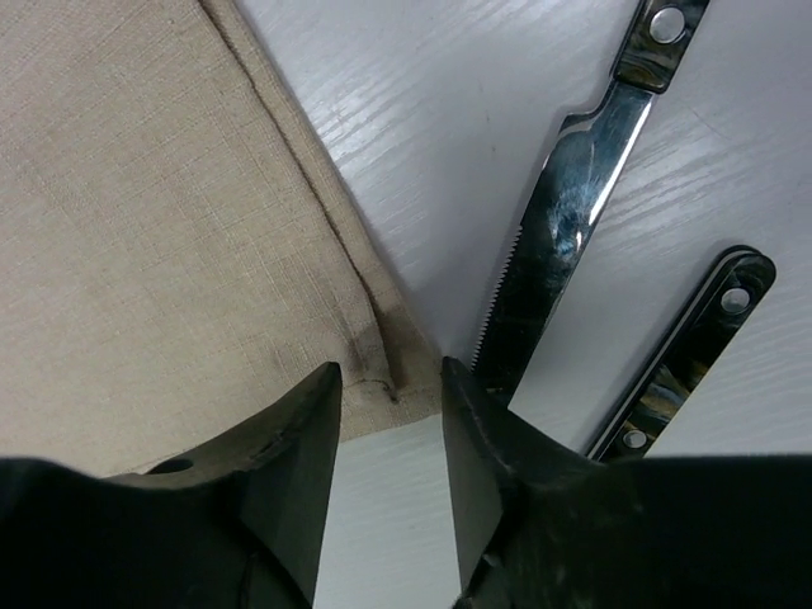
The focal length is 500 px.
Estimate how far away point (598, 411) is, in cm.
15.0
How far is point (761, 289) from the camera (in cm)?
12.2
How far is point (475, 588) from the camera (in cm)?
7.9
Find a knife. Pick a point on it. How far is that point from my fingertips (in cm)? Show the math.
Where the fingertips would meet: at (390, 373), depth ≈ 14.9 cm
Knife: at (585, 164), depth ≈ 12.0 cm
Ahead = object depth - fingertip depth = 12.0 - 14.9 = -2.9 cm
Right of the fingertips ≈ 4.8 cm
Down from the fingertips ≈ -5.4 cm
Total distance = √(ahead² + right² + down²) = √((-2.9)² + 4.8² + (-5.4)²) = 7.8 cm
